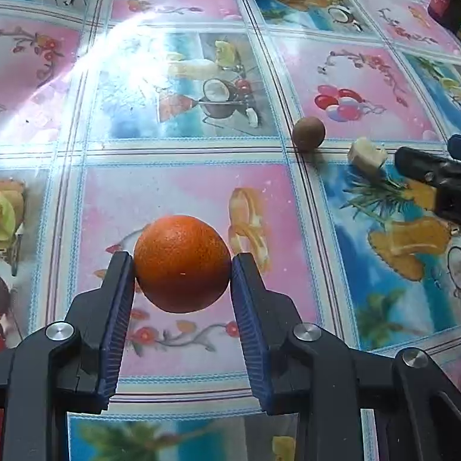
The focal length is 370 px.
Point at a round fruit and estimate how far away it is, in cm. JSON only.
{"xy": [183, 262], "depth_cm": 10.8}
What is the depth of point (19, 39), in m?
0.27
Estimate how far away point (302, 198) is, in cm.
21.7
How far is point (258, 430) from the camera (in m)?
0.14
